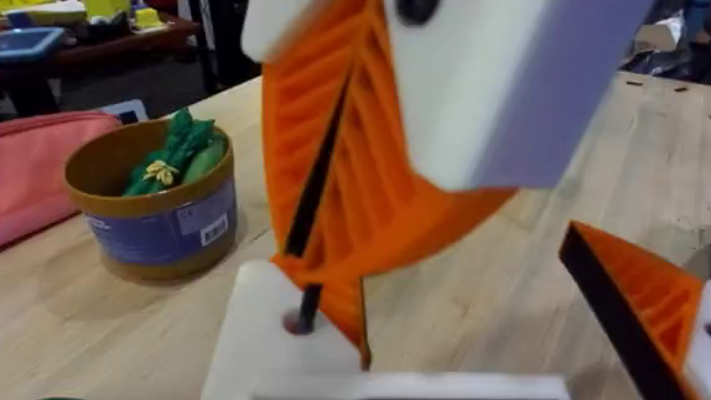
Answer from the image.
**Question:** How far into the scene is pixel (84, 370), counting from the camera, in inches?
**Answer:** 12.9 inches

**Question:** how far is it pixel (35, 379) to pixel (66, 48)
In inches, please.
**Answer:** 50.4 inches

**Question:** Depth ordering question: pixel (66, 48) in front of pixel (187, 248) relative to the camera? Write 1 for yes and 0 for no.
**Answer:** 0

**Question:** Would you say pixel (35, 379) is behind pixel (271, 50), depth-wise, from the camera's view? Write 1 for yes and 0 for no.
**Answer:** 1

